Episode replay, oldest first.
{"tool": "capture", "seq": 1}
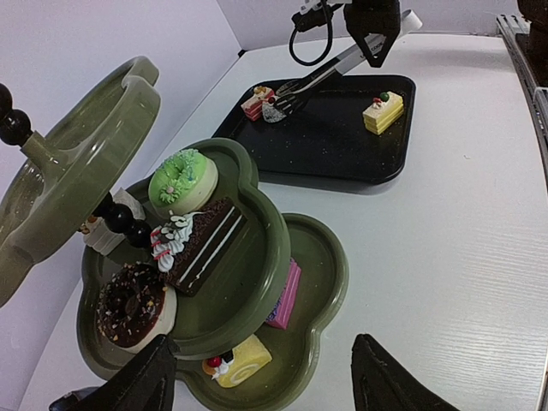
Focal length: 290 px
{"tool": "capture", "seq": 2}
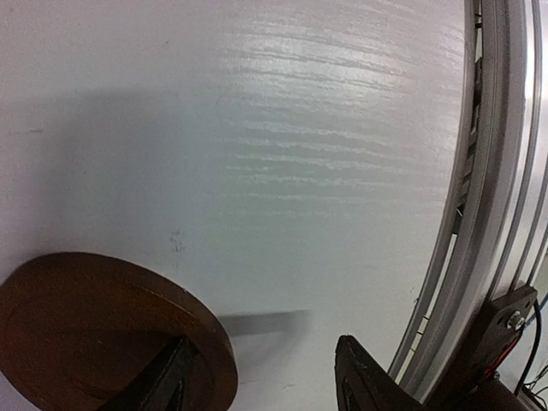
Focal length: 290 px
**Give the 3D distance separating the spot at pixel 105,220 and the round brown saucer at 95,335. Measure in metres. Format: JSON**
{"result_m": 0.046}

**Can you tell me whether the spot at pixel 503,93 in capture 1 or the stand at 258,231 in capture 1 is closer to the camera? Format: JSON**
{"result": "stand at 258,231 in capture 1"}

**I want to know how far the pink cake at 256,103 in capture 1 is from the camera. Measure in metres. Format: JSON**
{"result_m": 0.531}

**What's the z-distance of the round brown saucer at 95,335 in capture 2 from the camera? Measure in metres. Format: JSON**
{"result_m": 0.087}

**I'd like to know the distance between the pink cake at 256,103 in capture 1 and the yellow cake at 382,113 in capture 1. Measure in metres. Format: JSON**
{"result_m": 0.244}

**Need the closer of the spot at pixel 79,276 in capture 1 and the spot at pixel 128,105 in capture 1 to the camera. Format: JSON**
{"result": "spot at pixel 128,105 in capture 1"}

